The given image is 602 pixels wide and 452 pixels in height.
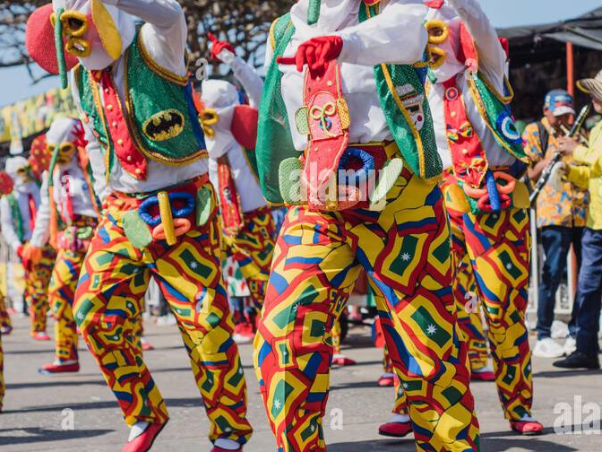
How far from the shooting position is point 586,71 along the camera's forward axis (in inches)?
564

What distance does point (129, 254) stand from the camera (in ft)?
21.0

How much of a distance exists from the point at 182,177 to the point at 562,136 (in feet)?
14.3

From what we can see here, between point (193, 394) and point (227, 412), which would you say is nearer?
point (227, 412)

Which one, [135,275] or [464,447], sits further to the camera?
[135,275]

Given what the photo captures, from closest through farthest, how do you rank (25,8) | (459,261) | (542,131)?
(459,261) → (542,131) → (25,8)

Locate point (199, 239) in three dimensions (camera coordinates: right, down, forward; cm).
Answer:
(-49, 6, 647)

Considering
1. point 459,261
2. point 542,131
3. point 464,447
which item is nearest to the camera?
point 464,447

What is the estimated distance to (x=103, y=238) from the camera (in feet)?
21.2

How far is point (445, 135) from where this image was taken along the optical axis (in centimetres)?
712

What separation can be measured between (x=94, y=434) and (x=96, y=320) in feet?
5.19

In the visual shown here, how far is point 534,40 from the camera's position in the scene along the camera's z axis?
13903 mm

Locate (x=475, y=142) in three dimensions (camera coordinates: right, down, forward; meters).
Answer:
(0.90, -0.43, 6.92)

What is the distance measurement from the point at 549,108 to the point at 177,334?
19.6 feet

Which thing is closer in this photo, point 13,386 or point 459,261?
point 459,261

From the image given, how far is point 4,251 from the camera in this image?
79.3ft

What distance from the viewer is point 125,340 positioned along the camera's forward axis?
21.1ft

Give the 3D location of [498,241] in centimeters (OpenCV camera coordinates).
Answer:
(102, 8, 687)

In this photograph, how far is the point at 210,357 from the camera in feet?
21.1

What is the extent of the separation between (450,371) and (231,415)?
216 cm

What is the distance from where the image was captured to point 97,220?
38.0ft

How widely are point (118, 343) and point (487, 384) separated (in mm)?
3596

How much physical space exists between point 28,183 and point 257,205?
5.49 meters
